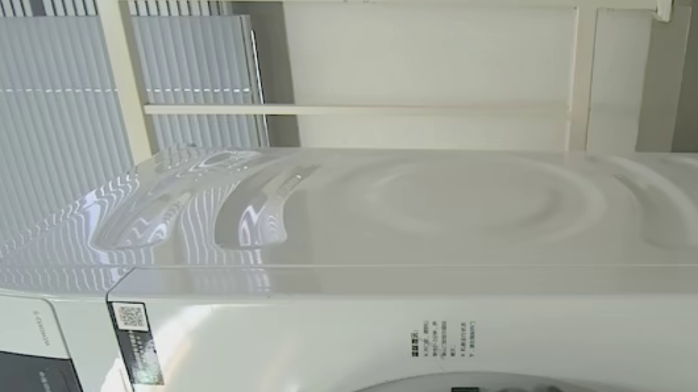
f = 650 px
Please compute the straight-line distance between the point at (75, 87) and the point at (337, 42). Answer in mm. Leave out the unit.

451

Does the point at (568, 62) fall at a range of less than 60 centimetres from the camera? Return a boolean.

false

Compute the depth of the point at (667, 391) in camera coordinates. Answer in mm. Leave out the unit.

403

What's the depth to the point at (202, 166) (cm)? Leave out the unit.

67.1

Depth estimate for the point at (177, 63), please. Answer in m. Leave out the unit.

1.188

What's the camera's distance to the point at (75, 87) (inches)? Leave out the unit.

49.2

